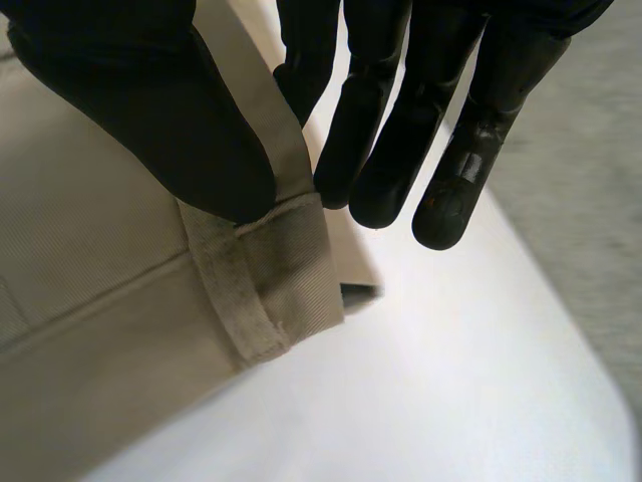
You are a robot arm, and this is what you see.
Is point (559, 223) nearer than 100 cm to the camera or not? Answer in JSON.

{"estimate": true}

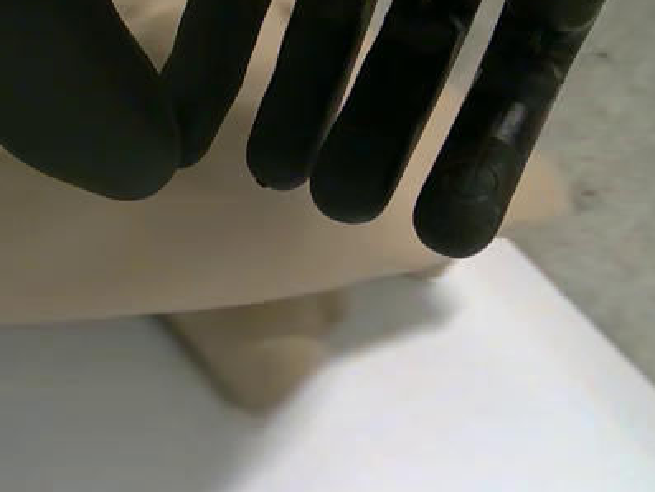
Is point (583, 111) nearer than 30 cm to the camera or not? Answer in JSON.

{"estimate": false}

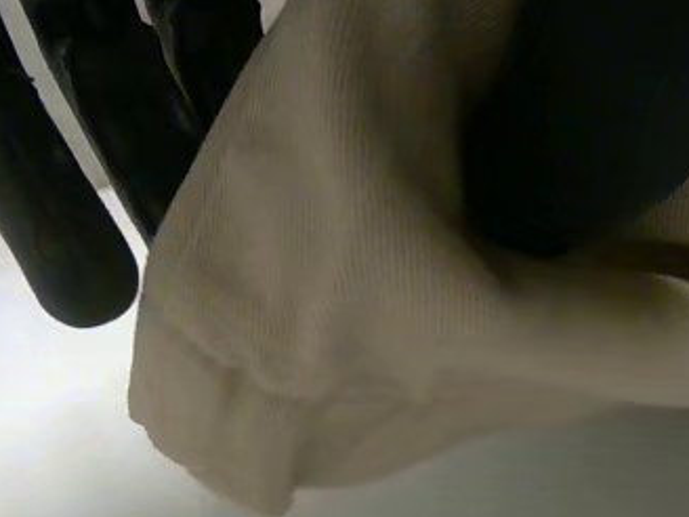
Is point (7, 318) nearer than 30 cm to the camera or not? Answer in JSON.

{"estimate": false}

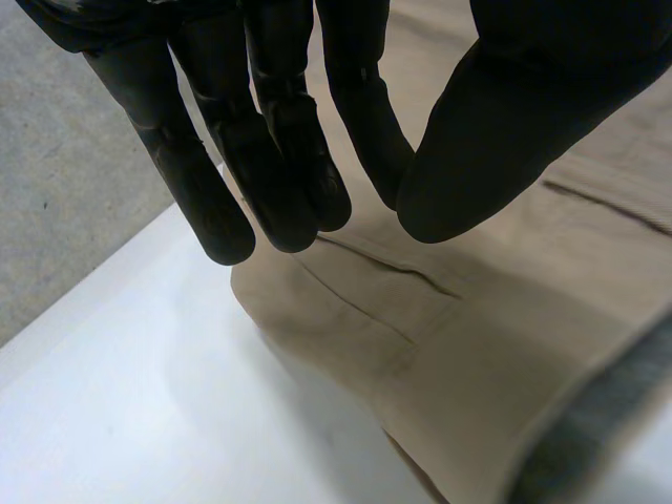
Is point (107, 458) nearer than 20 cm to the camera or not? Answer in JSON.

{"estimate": false}

